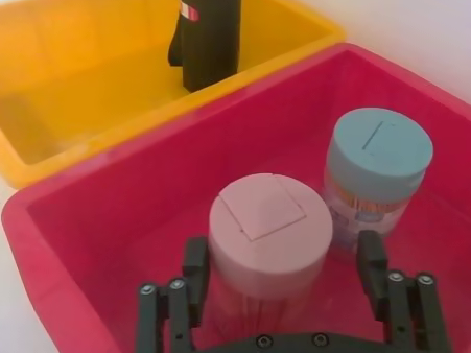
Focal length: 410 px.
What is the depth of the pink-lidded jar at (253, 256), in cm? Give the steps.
Physical span ≈ 4.4 cm
Edges: (213, 258), (325, 253)
Span in pixels = √((325 − 213)² + (258 − 253)²) = 112 px
Distance = focal length × physical span / span in pixels = 410 × 4.4 / 112 = 16.1 cm
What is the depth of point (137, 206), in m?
0.22
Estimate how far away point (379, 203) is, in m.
0.20
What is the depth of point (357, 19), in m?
0.32
